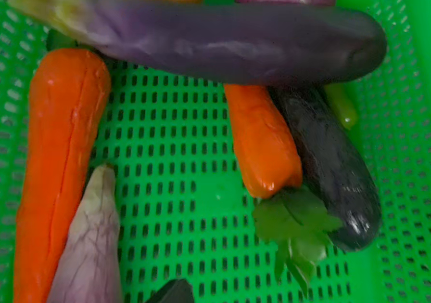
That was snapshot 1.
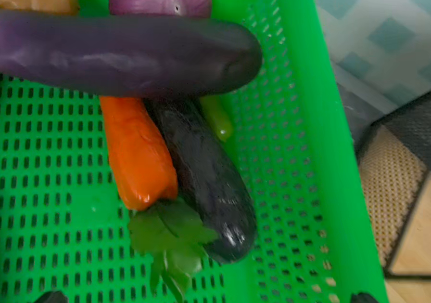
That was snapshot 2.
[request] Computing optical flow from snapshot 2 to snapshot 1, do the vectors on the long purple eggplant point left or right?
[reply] Right
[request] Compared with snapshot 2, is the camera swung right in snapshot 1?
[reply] No
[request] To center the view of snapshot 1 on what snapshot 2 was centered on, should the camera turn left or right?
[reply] Right
